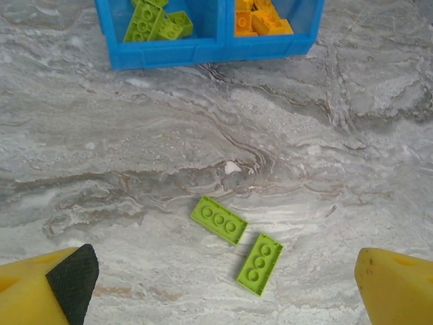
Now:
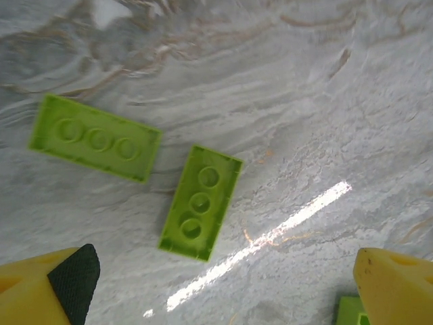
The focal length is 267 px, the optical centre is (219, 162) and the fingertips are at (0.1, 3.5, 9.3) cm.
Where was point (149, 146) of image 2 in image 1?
[240, 228]
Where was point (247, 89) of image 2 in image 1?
[286, 213]
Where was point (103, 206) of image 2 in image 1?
[209, 254]
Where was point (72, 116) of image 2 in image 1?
[210, 206]
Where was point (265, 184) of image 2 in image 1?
[291, 264]
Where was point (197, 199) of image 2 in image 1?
[259, 260]
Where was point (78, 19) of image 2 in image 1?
[218, 168]
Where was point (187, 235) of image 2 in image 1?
[251, 279]
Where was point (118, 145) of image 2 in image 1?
[226, 224]
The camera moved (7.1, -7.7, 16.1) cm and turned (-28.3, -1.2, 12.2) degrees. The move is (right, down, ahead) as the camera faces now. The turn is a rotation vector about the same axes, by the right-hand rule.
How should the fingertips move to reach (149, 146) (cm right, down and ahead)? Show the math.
Same point in image 1: (240, 228)
Lens distortion: small
With the camera's turn undone = (240, 228) rotated by (28.3, 1.2, -12.2) degrees = (245, 88)
Parallax in x = 245 - 149 = 96 px
Pixels from centre = 245 - 219 = 26 px
Depth = (focal length × move right - pixels from centre × move ahead) / parallax = (267 × 7.1 - 26 × 16.1) / 96 = (1895.7 - 418.6) / 96 = 1477.1 / 96 = 15.4 cm
Right of the camera = (x - centre x) × depth / focal length = (149 - 219) × 15.4 / 267 = -4.0 cm
Down from the camera = (y - centre y) × depth / focal length = (146 - 162) × 15.4 / 267 = -0.9 cm
From the fingertips = (right, down, depth) - fingertips = (-4.0, -0.9, 15.4) - (0.1, 3.5, 9.3) = (-4.1, -4.4, 6.1) cm
Between the fingers? no
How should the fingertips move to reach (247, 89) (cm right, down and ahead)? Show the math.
Same point in image 1: (286, 213)
Lens distortion: small
With the camera's turn undone = (286, 213) rotated by (28.3, 1.2, -12.2) degrees = (290, 62)
Parallax in x = 290 - 247 = 43 px
Pixels from centre = 290 - 219 = 71 px
Depth = (focal length × move right - pixels from centre × move ahead) / parallax = (267 × 7.1 - 71 × 16.1) / 43 = (1895.7 - 1143.1) / 43 = 752.6 / 43 = 17.5 cm
Right of the camera = (x - centre x) × depth / focal length = (247 - 219) × 17.5 / 267 = 1.8 cm
Down from the camera = (y - centre y) × depth / focal length = (89 - 162) × 17.5 / 267 = -4.8 cm
From the fingertips = (right, down, depth) - fingertips = (1.8, -4.8, 17.5) - (0.1, 3.5, 9.3) = (1.7, -8.3, 8.2) cm
Between the fingers? no
